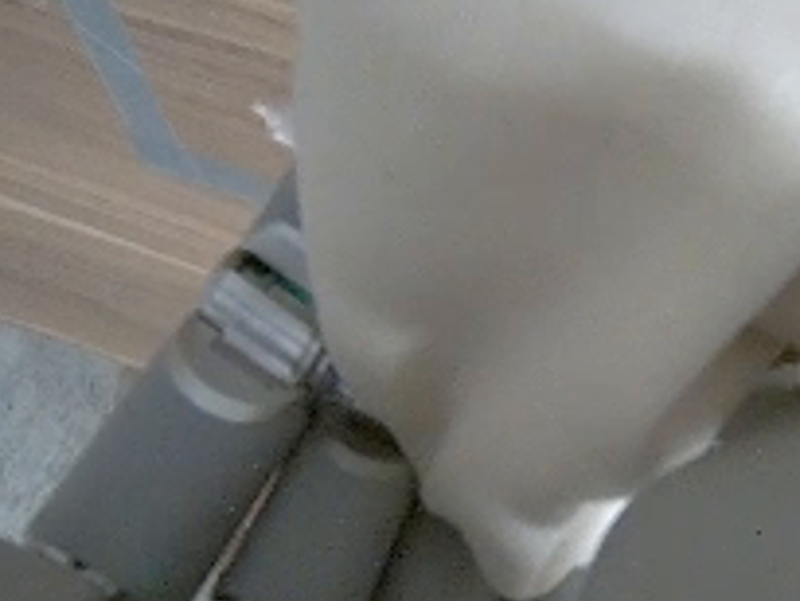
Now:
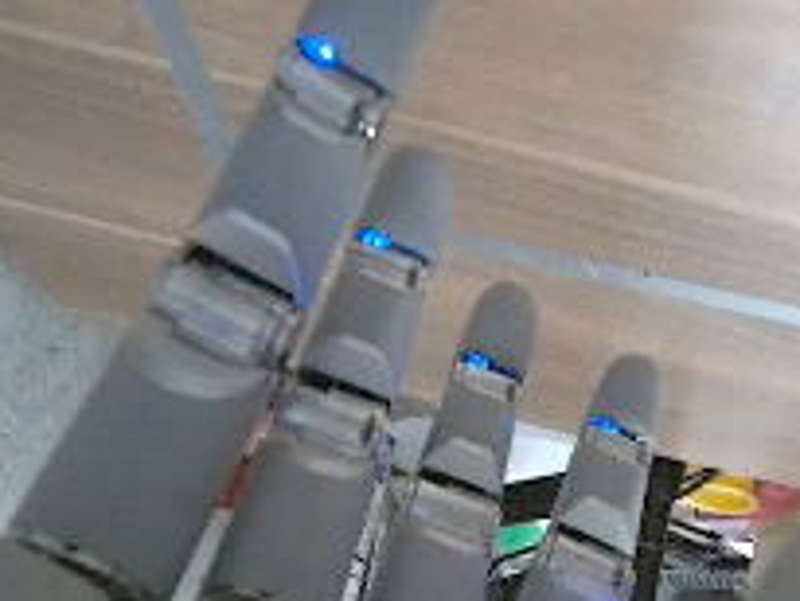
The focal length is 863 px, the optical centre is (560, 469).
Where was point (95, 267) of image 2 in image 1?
out of view
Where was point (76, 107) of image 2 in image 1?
out of view
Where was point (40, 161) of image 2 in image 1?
out of view
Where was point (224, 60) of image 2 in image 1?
out of view
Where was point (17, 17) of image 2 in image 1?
out of view
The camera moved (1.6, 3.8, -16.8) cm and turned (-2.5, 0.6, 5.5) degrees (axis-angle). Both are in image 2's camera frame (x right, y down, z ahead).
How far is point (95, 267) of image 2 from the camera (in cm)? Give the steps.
Same point in image 1: out of view, so can't triangulate
Depth ≈ 62.4 cm
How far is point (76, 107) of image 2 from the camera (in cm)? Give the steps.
Same point in image 1: out of view, so can't triangulate
Depth ≈ 44.5 cm
